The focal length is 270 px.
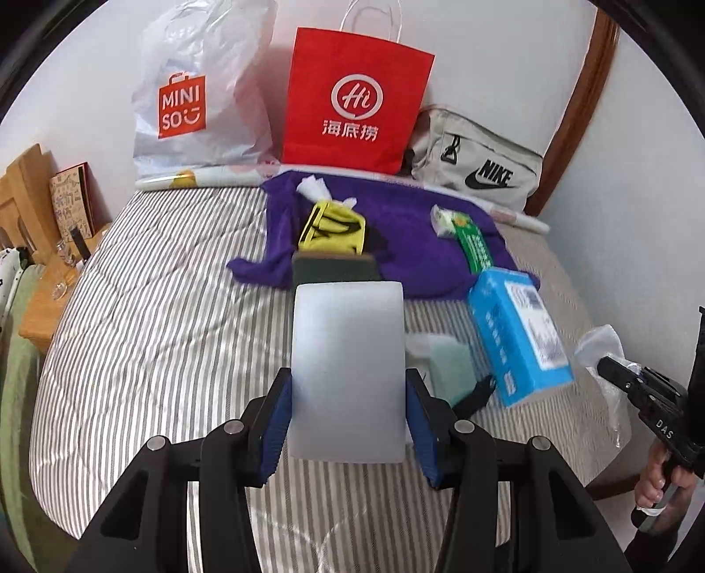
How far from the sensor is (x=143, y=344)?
212 mm

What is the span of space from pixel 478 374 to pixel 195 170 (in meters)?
0.494

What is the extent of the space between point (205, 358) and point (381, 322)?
187mm

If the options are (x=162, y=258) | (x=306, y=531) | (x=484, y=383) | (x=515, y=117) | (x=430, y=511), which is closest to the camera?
(x=306, y=531)

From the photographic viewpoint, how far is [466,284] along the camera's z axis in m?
0.311

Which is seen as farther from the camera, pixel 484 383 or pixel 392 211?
pixel 392 211

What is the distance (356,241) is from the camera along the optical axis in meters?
0.310

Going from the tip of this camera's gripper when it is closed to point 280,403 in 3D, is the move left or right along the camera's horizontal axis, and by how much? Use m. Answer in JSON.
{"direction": "left", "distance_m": 0.025}

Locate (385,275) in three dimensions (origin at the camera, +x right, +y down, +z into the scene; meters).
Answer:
(0.039, -0.032, 0.278)

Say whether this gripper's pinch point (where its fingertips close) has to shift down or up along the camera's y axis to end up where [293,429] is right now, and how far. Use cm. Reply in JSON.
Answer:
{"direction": "down", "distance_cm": 1.9}

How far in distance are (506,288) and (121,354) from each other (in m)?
0.423

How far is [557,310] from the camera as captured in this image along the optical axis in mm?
379

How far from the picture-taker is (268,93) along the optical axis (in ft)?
1.163

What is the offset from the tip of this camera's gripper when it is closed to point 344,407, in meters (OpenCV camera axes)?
(-0.001, 0.007, -0.024)

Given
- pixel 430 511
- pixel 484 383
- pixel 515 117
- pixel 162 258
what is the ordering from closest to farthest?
pixel 430 511 → pixel 484 383 → pixel 162 258 → pixel 515 117

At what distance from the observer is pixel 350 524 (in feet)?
0.533

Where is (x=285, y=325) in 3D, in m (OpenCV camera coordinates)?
(-0.061, 0.019, 0.261)

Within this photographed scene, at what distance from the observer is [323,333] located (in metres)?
0.115

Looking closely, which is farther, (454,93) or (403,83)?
(454,93)

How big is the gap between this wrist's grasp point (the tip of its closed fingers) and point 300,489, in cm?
12.3

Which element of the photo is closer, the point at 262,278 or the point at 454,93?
the point at 262,278

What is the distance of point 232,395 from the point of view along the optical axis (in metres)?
0.207

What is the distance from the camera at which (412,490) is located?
0.188 m

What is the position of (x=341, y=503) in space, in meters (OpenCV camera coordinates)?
(-0.005, 0.156, 0.173)

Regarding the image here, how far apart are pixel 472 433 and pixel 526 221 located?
631 mm

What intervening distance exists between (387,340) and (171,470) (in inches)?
3.73

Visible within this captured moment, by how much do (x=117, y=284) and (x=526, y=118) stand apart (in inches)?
36.08
